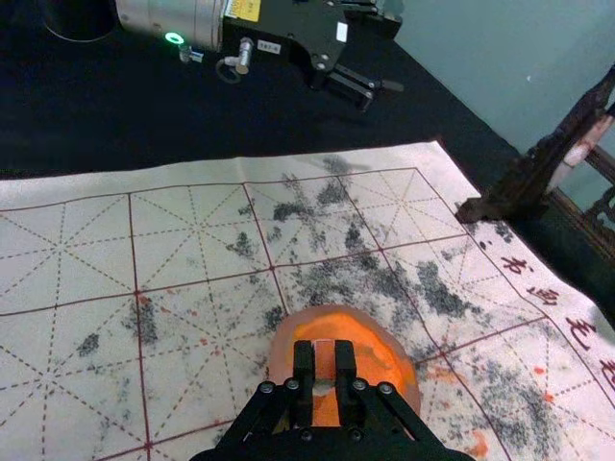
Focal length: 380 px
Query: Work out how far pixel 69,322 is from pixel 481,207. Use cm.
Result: 35.1 cm
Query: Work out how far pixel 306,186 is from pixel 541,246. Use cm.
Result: 23.5 cm
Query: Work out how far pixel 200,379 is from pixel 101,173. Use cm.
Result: 21.0 cm
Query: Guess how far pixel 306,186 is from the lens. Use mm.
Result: 370 mm
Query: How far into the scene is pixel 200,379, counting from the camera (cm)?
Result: 23.2 cm
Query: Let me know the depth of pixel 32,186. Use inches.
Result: 12.2 in
